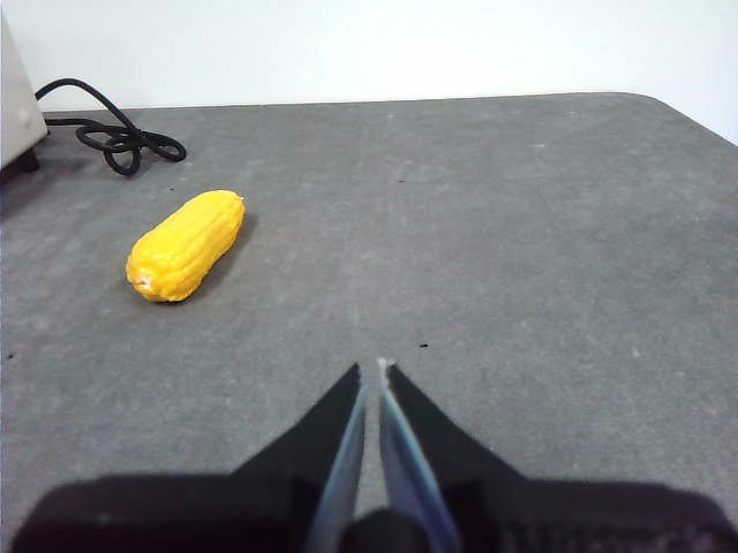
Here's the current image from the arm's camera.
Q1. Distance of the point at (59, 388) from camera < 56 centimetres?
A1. Yes

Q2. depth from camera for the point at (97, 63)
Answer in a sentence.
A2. That's 69.0 centimetres.

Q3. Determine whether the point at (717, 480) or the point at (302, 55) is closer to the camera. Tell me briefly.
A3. the point at (717, 480)

